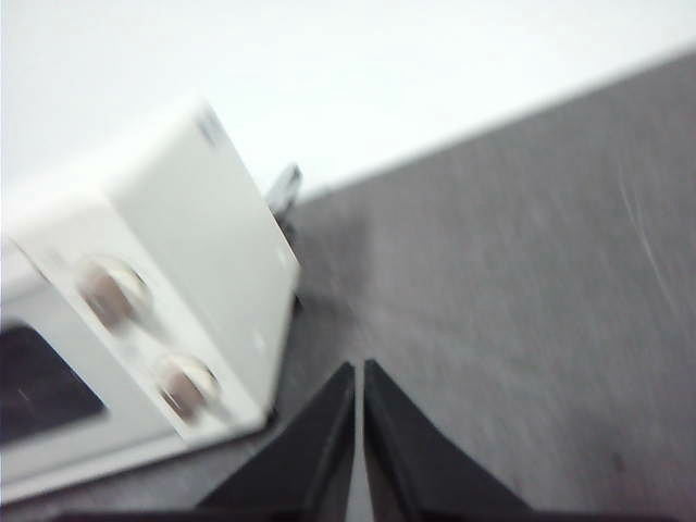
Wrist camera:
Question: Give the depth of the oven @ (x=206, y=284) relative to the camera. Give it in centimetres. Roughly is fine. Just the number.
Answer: 31

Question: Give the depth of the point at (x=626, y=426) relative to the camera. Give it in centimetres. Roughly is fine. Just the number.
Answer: 26

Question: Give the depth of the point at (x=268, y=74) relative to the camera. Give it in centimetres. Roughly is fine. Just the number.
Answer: 66

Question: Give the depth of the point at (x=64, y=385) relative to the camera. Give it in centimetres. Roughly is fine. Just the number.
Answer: 32

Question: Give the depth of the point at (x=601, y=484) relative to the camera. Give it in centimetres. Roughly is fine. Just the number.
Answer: 24

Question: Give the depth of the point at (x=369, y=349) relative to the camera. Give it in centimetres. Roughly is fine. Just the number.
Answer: 39

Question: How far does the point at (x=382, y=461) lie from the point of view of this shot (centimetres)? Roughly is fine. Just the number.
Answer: 9

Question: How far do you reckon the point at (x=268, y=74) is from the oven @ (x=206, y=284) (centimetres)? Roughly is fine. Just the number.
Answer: 43

